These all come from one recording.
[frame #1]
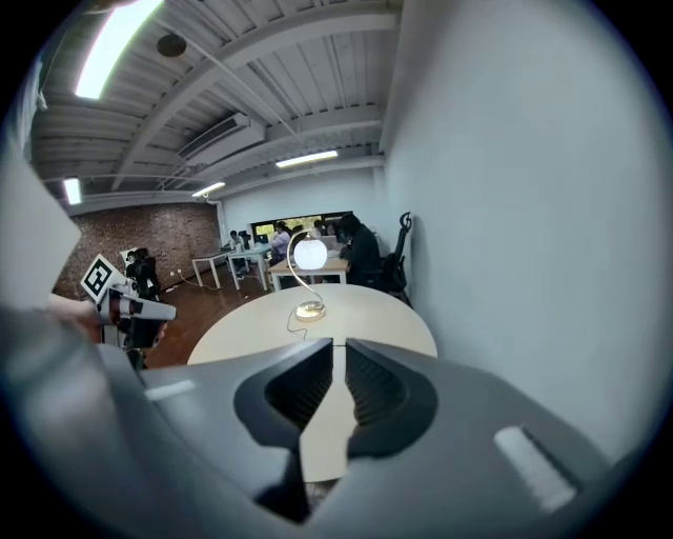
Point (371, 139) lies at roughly 3.0m from the camera.
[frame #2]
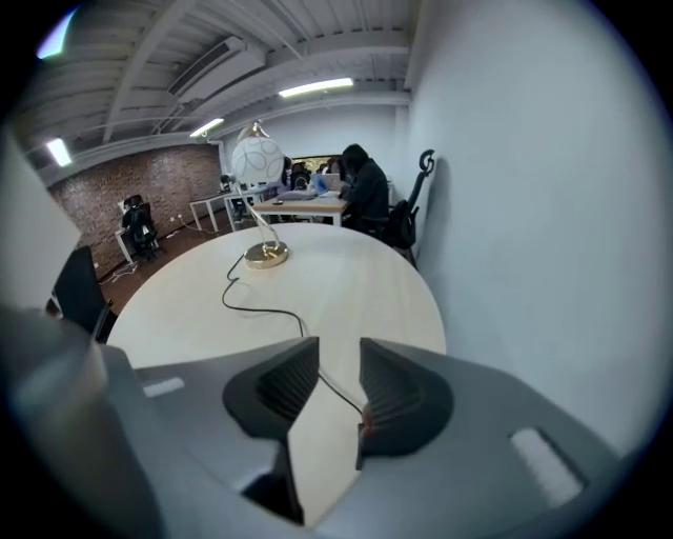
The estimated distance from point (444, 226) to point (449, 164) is 0.4m.
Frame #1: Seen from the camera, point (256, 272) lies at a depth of 3.9m.
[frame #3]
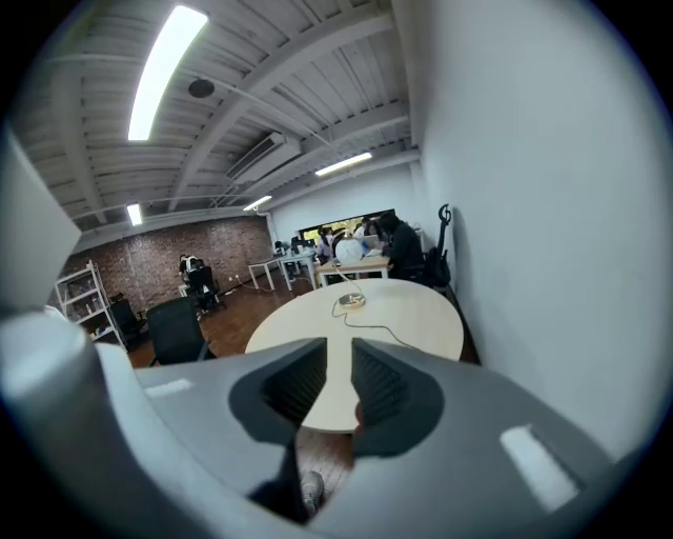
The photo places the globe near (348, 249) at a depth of 0.7m.
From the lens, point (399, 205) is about 3.7m away.
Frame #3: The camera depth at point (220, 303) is 3.4m.
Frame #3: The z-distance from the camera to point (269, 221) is 5.6m.
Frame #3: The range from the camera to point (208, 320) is 2.8m.
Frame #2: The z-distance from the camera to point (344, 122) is 2.8m.
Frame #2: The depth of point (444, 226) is 0.9m.
